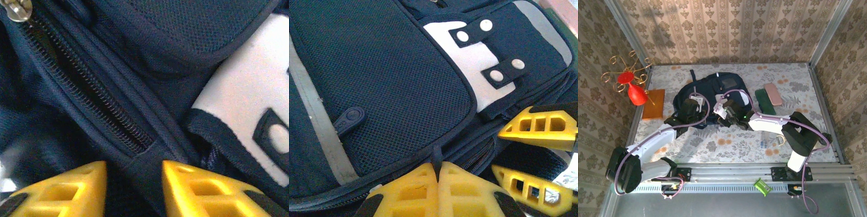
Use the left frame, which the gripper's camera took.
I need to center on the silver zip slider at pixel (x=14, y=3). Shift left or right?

Left for the silver zip slider at pixel (x=14, y=3).

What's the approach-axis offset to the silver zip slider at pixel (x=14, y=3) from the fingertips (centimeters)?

Around 0.7 cm to go.

